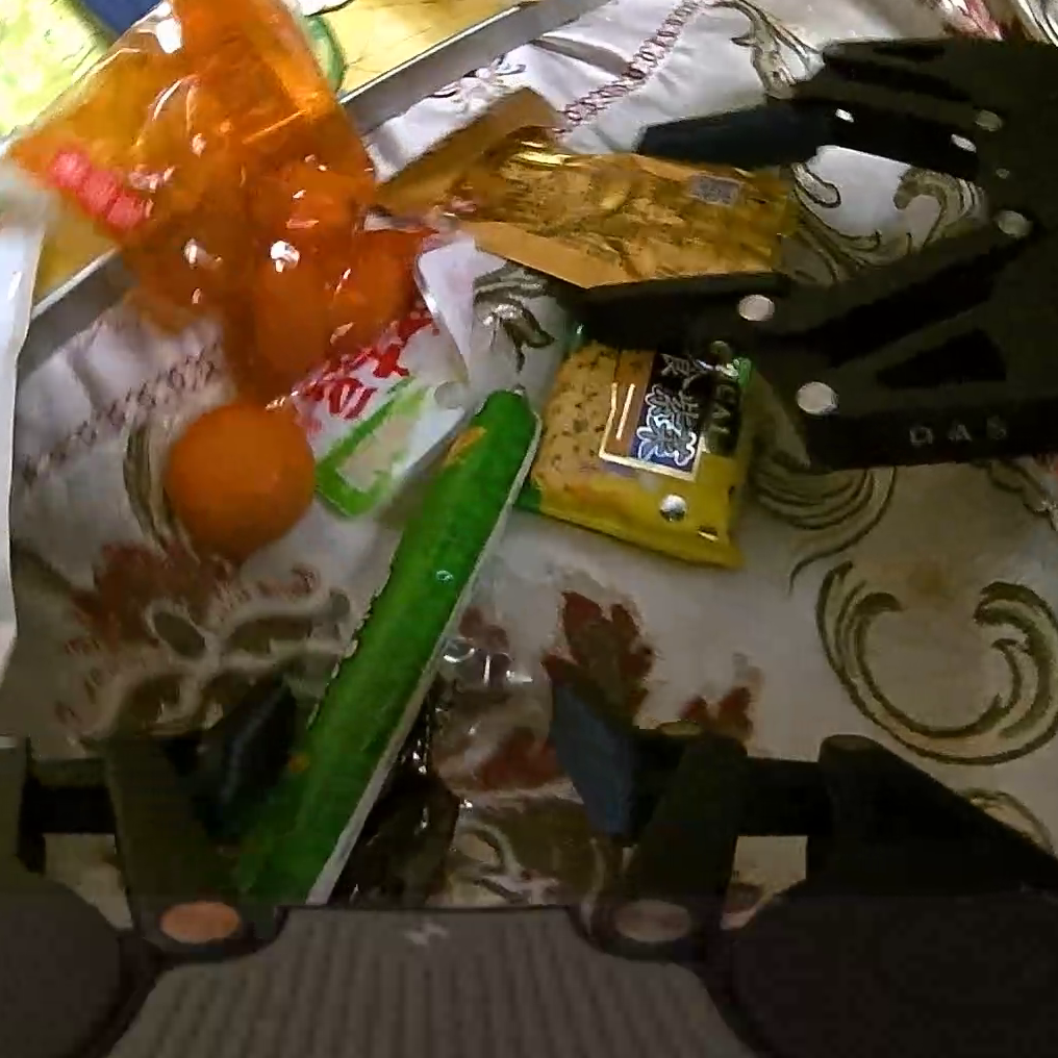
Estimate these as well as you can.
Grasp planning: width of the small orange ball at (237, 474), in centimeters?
3.6
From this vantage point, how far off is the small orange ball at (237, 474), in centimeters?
16.1
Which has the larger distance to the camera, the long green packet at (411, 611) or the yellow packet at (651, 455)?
yellow packet
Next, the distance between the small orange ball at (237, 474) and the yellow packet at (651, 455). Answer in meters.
0.093
